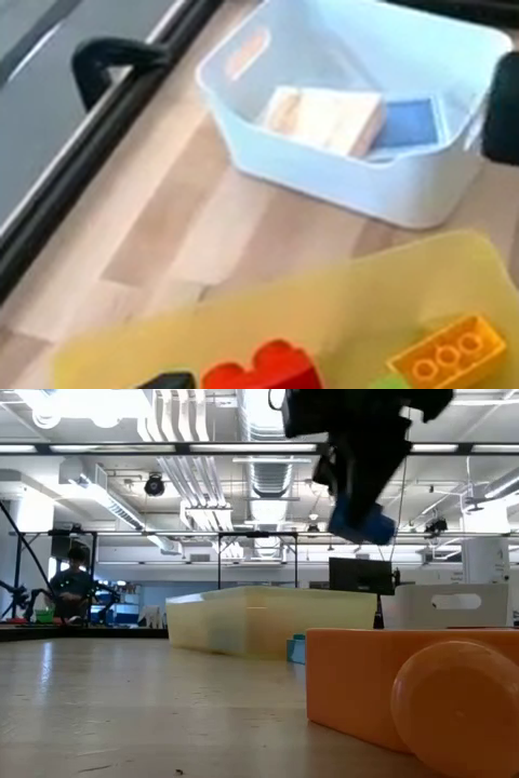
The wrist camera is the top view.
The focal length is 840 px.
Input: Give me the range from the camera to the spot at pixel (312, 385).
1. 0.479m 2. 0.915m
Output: 1.
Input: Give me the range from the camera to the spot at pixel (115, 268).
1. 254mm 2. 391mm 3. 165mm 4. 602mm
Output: 4.
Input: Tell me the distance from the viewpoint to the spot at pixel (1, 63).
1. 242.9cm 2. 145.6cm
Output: 1.
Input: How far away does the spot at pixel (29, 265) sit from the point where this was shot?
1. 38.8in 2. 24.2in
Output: 2.
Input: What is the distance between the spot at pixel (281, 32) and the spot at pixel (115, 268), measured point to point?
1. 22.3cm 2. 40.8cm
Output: 1.
